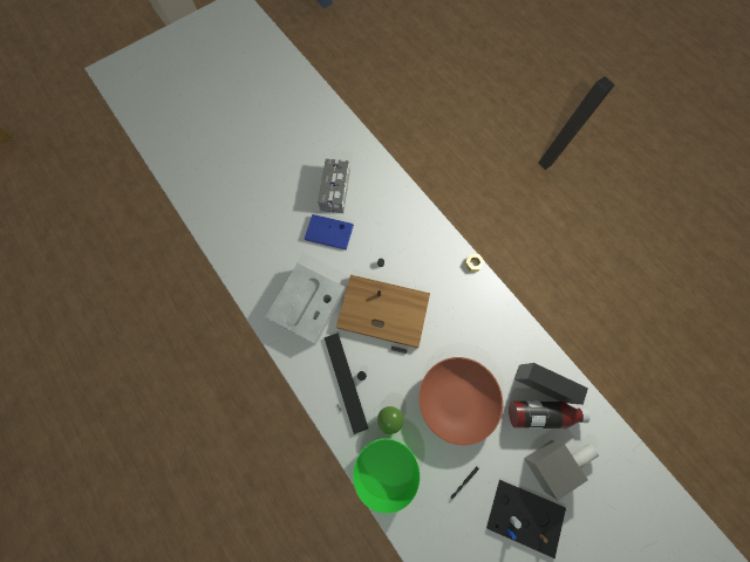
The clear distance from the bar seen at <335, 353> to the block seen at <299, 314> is 1.0 cm.
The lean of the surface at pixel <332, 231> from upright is 89°.
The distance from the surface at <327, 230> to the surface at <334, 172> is 14.8 cm.
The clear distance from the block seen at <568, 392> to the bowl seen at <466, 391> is 5.0 cm.
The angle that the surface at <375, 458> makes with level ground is 0°.
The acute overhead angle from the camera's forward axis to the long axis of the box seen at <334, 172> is 9°.
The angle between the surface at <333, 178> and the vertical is 90°.
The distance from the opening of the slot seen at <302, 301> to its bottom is 0.8 cm.
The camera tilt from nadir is 16°.
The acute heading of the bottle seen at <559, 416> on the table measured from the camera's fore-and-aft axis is 87°.
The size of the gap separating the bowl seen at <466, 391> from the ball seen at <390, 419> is 4.0 cm.
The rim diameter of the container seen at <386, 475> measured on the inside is 13.0 cm.
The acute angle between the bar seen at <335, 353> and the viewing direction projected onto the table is 17°.
